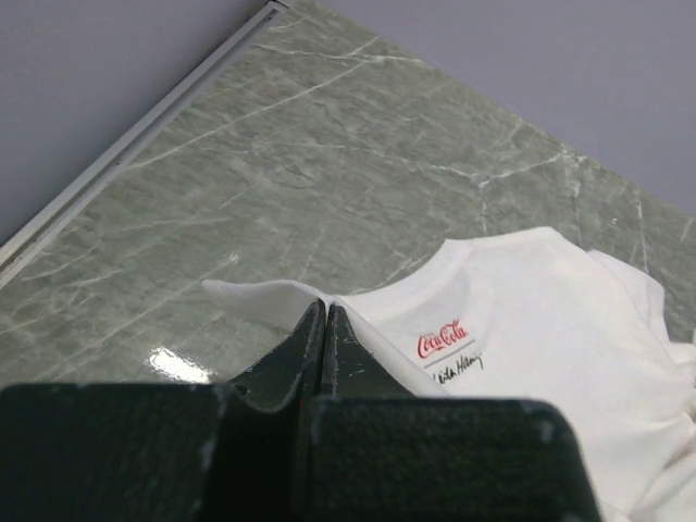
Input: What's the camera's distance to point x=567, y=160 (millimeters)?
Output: 572 mm
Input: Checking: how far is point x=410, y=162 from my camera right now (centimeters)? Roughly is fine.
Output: 49 cm
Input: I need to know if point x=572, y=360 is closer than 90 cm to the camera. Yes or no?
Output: yes
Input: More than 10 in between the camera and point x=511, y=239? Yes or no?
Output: yes
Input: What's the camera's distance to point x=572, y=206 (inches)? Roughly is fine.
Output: 21 in
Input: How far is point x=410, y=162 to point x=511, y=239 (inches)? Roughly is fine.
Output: 6 in
